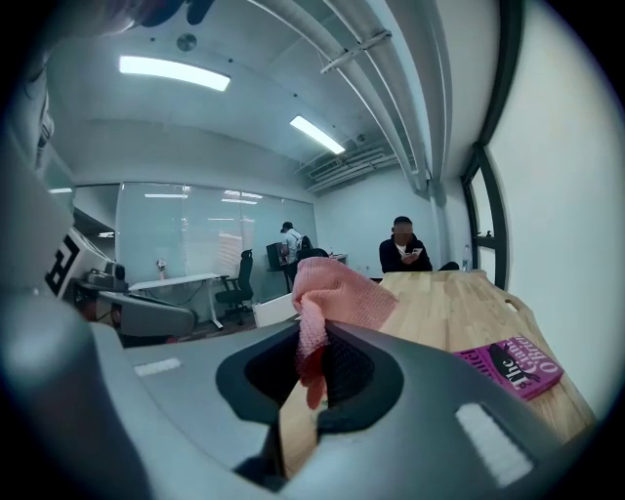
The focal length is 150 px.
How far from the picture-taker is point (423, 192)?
8.587 ft

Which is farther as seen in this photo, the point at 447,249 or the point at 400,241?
the point at 447,249

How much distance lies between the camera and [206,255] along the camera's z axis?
2220 mm

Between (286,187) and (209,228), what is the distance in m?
2.16

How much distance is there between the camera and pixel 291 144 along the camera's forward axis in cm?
287.1

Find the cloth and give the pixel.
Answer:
(332, 290)

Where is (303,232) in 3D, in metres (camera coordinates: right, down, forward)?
(-0.323, -0.410, 4.038)

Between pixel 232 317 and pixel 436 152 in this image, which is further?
pixel 232 317

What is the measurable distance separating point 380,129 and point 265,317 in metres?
3.55

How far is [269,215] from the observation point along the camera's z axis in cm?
325.2

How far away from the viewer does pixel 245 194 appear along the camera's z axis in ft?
9.31

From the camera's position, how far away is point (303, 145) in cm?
294.0

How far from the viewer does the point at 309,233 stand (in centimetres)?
420.5

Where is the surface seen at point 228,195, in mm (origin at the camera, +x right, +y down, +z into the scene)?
(-1711, -1024, 2563)

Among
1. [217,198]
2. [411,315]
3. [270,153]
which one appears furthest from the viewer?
[270,153]

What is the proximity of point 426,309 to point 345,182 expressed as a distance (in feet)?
13.02

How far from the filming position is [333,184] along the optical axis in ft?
12.47

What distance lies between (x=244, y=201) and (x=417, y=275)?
313.3 cm
